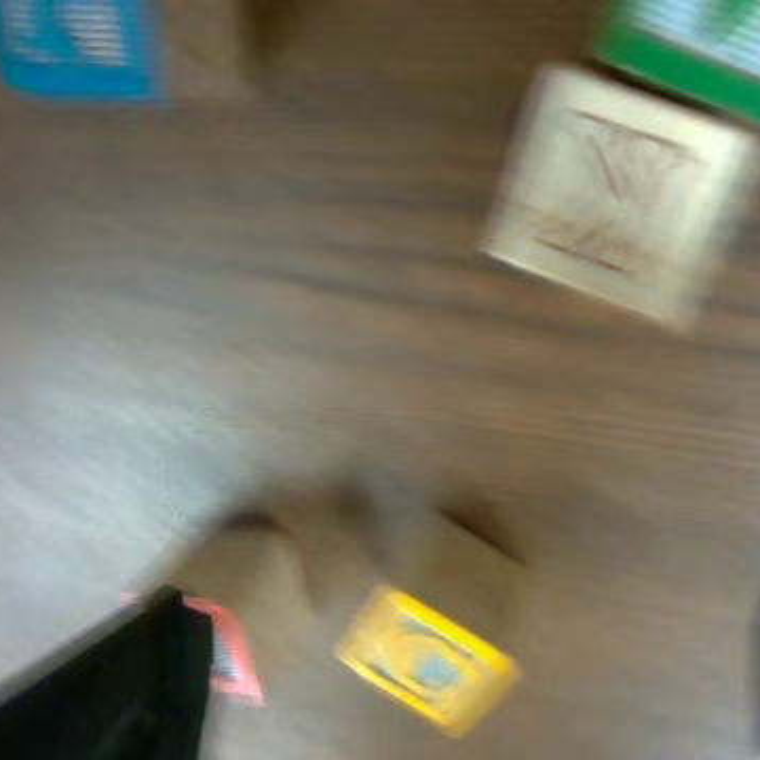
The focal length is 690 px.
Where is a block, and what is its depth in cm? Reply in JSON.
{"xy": [634, 176], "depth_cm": 10.1}
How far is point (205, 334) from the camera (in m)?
0.169
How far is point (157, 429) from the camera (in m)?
0.185
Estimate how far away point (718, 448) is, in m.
0.147
